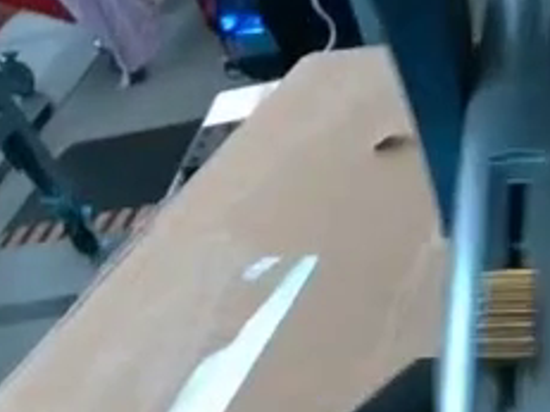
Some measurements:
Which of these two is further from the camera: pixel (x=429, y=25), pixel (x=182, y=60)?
Of pixel (x=429, y=25) and pixel (x=182, y=60), the one farther from the camera is pixel (x=182, y=60).
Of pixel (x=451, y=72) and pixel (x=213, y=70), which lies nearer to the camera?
Of pixel (x=451, y=72) and pixel (x=213, y=70), the one in front from the camera's view is pixel (x=451, y=72).
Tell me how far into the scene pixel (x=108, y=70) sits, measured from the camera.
In camera coordinates, pixel (x=108, y=70) has a depth of 3.08 metres.
